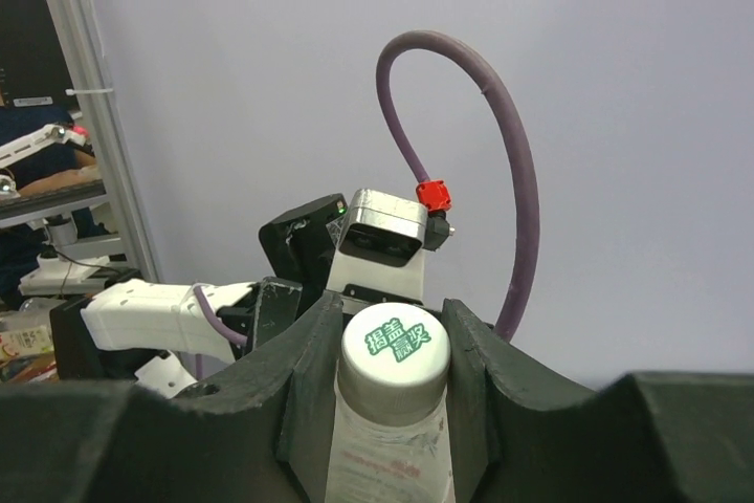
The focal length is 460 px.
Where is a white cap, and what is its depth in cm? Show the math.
Pixel: (396, 345)
Edges: (386, 425), (401, 303)
Apparent size = √((401 - 386)² + (425 - 303)²) = 123 px
Actual size ≈ 3.3 cm
Depth = focal length · actual size / apparent size = 460 · 3.3 / 123 = 12.3 cm
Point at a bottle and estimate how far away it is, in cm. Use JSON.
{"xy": [390, 450], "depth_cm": 12.6}
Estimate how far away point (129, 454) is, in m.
0.037
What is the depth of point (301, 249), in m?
0.324
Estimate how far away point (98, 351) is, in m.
0.459
